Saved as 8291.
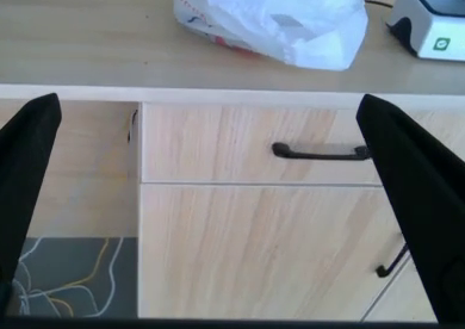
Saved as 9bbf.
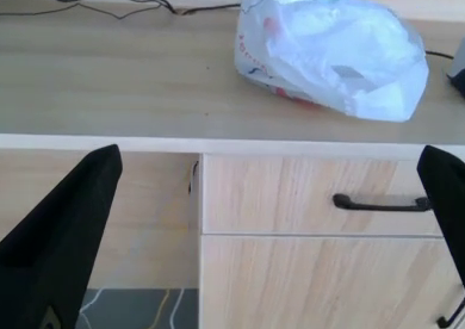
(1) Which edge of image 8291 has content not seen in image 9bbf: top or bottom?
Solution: bottom
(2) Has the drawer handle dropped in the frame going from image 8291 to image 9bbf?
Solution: yes
